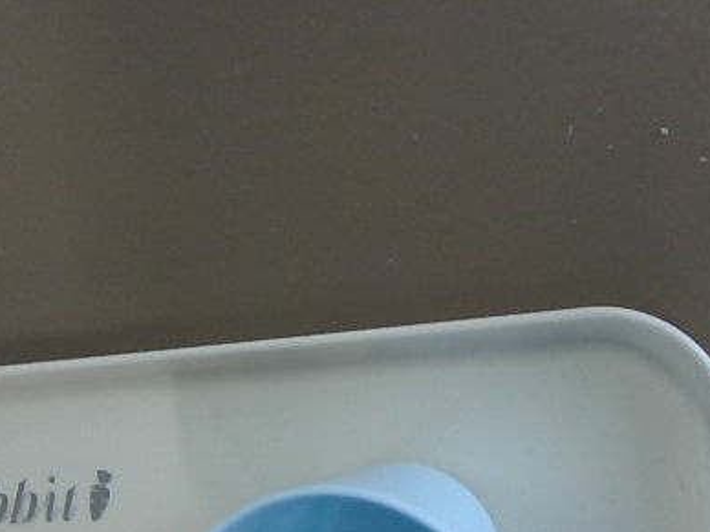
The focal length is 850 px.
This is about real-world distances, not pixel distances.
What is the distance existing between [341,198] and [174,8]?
8.0cm

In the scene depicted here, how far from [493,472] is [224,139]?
130 millimetres

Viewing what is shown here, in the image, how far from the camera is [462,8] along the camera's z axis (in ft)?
0.808

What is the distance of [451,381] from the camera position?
244 millimetres

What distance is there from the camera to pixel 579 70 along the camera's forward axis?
0.778 ft

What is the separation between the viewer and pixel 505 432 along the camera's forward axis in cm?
23.9

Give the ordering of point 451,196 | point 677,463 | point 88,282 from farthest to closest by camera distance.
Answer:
1. point 88,282
2. point 451,196
3. point 677,463

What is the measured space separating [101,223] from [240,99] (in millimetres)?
61

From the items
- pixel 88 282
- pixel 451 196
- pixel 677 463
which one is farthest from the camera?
pixel 88 282

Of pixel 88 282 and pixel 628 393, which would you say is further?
pixel 88 282

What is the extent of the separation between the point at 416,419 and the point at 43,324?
5.05 inches

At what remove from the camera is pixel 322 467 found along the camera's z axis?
0.254m

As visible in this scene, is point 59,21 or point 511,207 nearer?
point 511,207

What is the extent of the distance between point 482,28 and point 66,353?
6.54 inches

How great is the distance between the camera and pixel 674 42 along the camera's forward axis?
230 mm

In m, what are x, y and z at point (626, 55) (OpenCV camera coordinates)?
(0.075, -0.058, 0.233)

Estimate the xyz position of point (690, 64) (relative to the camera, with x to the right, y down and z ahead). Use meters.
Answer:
(0.091, -0.055, 0.229)

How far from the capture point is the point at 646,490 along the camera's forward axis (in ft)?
0.747

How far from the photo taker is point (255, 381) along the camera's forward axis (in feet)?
0.855

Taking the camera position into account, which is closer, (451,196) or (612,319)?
(612,319)

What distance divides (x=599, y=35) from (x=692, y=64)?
0.026 m

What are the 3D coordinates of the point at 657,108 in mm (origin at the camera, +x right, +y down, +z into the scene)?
(83, -43, 231)

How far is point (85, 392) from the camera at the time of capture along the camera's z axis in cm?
27.7
